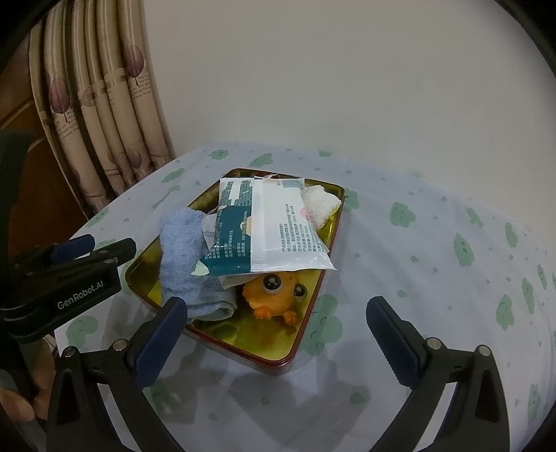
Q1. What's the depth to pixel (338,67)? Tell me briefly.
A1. Roughly 317 millimeters from the viewpoint.

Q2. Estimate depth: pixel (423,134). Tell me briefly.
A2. Approximately 318 millimeters.

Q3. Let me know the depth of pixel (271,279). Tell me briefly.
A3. Somewhere near 171 millimeters.

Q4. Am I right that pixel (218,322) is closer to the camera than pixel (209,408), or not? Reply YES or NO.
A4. NO.

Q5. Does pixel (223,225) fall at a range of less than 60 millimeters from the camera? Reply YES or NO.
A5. NO.

